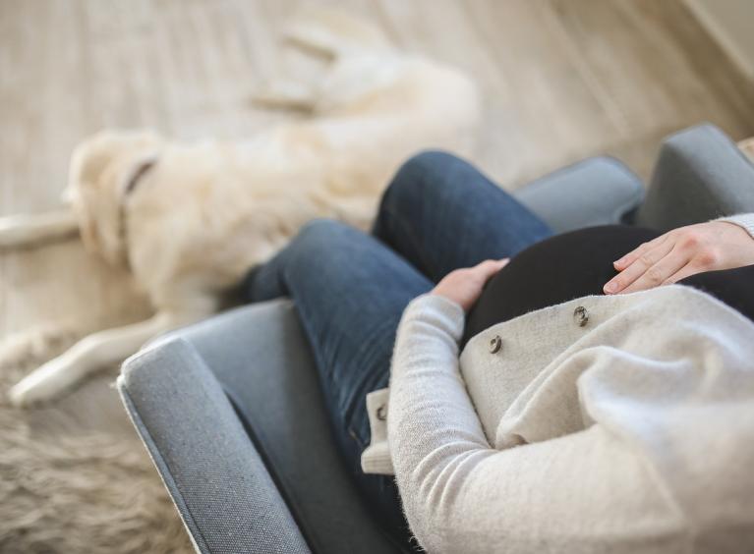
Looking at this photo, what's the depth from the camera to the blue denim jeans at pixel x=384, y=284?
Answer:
About 43.1 in from the camera.
